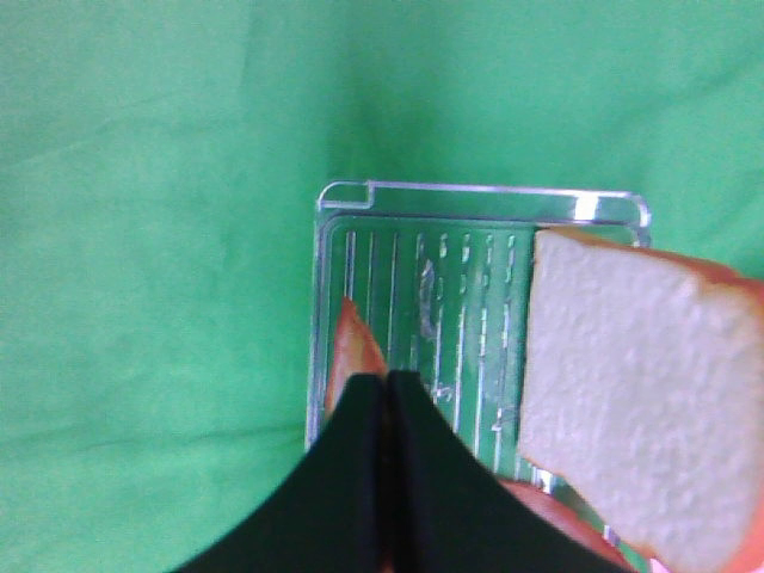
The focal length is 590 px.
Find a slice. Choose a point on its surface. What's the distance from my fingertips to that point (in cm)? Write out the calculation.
Where the fingertips would meet: at (379, 415), depth: about 12.1 cm
Slice: at (642, 408), depth: about 20.5 cm
Ahead = object depth - fingertip depth = 20.5 - 12.1 = 8.4 cm
Right of the fingertips: about 9.1 cm
Down from the fingertips: about 2.0 cm
Total distance = sqrt(ahead^2 + right^2 + down^2) = sqrt(8.4^2 + 9.1^2 + 2.0^2) = 12.5 cm
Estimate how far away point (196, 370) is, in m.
0.270
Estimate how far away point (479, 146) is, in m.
0.274
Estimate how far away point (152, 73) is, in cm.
25.0
